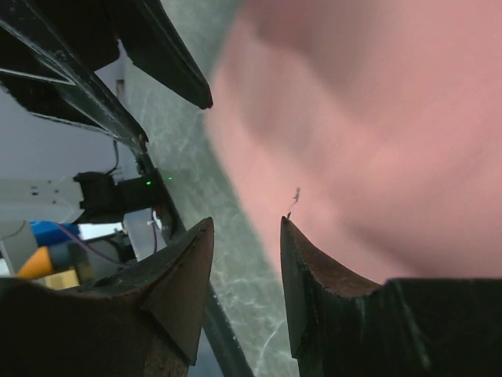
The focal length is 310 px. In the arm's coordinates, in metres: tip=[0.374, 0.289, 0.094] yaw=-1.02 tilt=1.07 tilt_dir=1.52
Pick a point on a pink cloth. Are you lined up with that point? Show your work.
Pink cloth: pixel (363, 105)
Spot straight below the gripper: (357, 191)
Error right in the image ≈ -0.002 m
Error up in the image ≈ 0.052 m
Image right, in the arm's axes = (cos(yaw), sin(yaw)) = (cos(-1.02), sin(-1.02)) = (0.523, -0.852)
Image up, in the arm's axes = (-sin(yaw), cos(yaw)) = (0.852, 0.523)
Move = error right × image right + error up × image up = -0.002 × (0.523, -0.852) + 0.052 × (0.852, 0.523) = (0.043, 0.029) m
Target = tip + move = (0.374, 0.289) + (0.043, 0.029) = (0.417, 0.318) m
Length of the move = √(0.043² + 0.029²) = 0.052 m
Lined up (within 0.02 m)? 0.052 ≥ 0.02, so no
